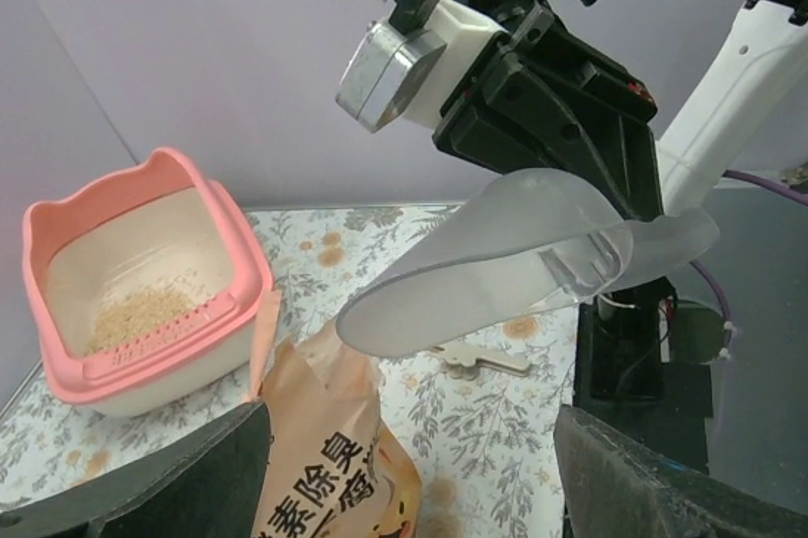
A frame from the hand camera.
Horizontal direction for moving the litter box at (145, 267) to the bag at (338, 506)? (left/right)
(A) left (B) right

B

Vertically in the frame, which direction is the litter box at (145, 267) from the bag at (338, 506): down or up?
(A) up (B) down

A

Is the litter box at (145, 267) too wide to be grasped by fingers that can open only to 400mm?
(A) Yes (B) No

B

Thinking about the litter box at (145, 267), would the bag at (338, 506) need to go farther away from the camera or closer to the camera to end up in the same spot?
(A) farther (B) closer

A

